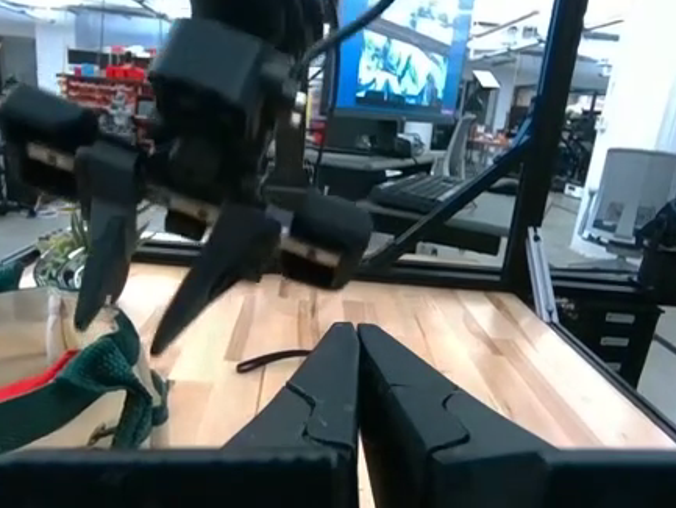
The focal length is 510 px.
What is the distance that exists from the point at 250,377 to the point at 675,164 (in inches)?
119.75

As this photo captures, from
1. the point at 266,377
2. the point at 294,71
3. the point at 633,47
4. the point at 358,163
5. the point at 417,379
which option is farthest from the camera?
the point at 633,47

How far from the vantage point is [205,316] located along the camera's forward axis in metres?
0.597

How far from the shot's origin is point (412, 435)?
67 millimetres

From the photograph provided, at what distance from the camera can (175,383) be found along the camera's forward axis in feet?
1.514

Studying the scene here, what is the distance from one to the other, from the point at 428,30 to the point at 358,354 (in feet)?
4.109

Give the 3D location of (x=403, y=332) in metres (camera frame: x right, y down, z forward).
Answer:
(0.078, 0.095, 0.618)

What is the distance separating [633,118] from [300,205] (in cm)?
374.6

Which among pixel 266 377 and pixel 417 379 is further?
pixel 266 377

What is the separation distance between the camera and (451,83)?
1.368 meters

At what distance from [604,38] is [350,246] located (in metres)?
4.422

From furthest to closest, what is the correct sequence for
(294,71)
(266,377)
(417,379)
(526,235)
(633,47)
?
(633,47) > (526,235) > (266,377) > (294,71) > (417,379)

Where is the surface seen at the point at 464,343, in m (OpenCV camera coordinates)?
(0.148, 0.105, 0.605)

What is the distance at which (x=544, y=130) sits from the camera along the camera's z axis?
0.730m

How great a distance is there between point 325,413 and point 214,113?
17.2 cm

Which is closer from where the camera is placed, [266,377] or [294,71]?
[294,71]

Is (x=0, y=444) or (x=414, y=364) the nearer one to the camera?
(x=414, y=364)

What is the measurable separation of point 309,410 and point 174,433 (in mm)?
373

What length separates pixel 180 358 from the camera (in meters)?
0.503

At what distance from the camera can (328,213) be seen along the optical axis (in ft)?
0.876

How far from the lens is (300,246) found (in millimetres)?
267

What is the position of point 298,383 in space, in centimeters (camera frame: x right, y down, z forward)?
(-0.6, 1.9, 7.6)

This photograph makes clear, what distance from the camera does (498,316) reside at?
0.683 m
